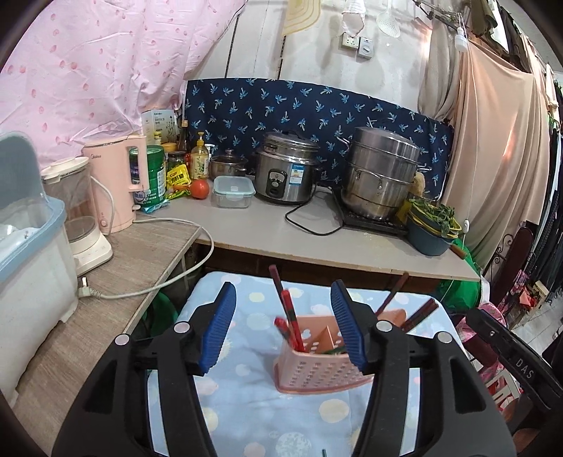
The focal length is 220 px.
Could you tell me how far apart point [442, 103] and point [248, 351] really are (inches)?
53.9
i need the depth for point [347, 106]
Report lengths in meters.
0.882
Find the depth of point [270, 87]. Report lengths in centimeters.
86.6
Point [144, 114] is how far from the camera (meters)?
0.708
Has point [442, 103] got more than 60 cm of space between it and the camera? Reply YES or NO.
YES
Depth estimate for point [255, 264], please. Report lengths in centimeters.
64.3
